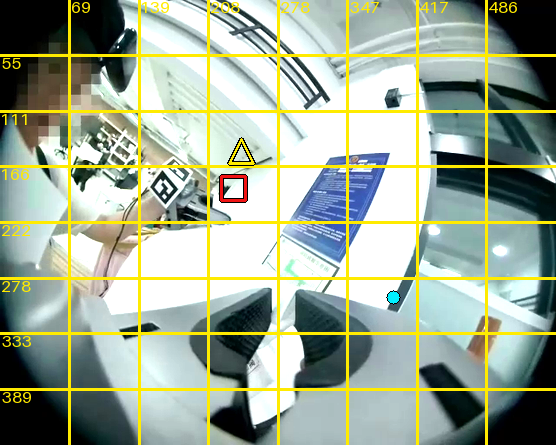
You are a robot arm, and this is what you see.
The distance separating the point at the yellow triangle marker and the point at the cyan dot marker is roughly 2.61 meters.
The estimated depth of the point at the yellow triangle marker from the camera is 2.13 meters.
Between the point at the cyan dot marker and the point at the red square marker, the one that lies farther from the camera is the point at the red square marker.
